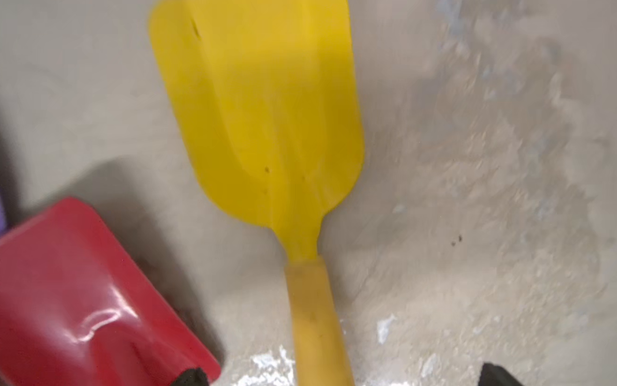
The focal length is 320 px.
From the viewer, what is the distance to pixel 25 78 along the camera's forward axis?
0.155 meters

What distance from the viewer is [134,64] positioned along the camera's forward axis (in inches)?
6.06

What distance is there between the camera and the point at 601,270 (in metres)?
0.141

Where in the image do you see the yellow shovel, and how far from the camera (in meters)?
(257, 100), 0.144 meters

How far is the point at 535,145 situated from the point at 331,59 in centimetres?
10.6

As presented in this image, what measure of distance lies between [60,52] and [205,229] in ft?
0.317

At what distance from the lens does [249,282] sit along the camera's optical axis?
0.148m

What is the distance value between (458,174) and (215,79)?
0.384ft

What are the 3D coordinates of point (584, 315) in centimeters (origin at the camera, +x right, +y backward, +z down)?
(13.7, -14.1, 5.7)

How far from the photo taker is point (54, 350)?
0.472ft

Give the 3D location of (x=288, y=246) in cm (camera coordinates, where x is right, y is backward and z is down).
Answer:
(-0.8, -14.0, 2.2)

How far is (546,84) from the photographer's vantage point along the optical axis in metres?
0.146

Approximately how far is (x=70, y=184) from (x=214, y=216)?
64mm

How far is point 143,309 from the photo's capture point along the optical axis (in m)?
0.141

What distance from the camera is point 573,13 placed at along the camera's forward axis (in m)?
0.147
